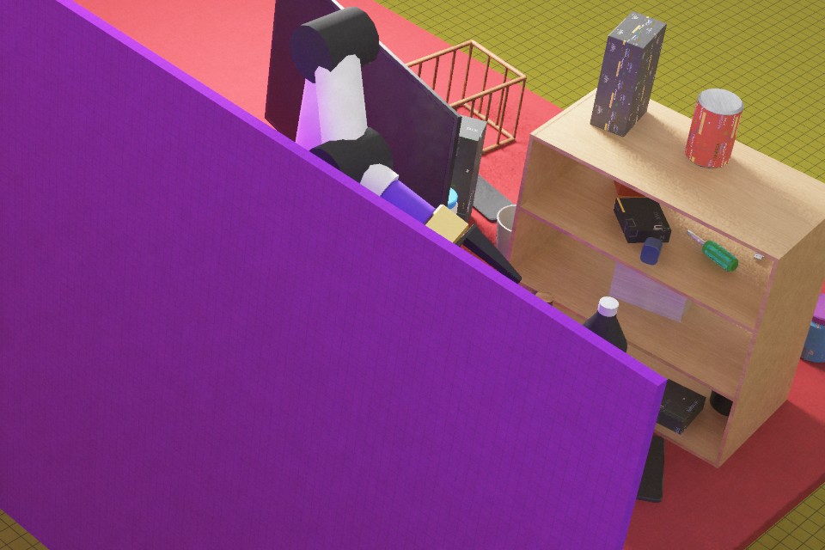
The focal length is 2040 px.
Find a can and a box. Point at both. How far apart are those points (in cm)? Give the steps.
Can: at (713, 128), depth ≈ 322.1 cm
Box: at (641, 219), depth ≈ 333.8 cm
Difference across the image ≈ 17.3 cm
Depth difference = 333.8 − 322.1 = 11.7 cm
Total distance = √(difference across the image² + depth difference²) = √(17.3² + 11.7²) = 20.9 cm
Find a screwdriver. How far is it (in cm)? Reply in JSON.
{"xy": [716, 253], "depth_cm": 329.9}
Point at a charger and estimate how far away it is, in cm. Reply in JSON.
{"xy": [651, 251], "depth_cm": 327.0}
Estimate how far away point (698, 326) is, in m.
3.41
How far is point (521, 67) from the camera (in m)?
5.50
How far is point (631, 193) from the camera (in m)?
3.43
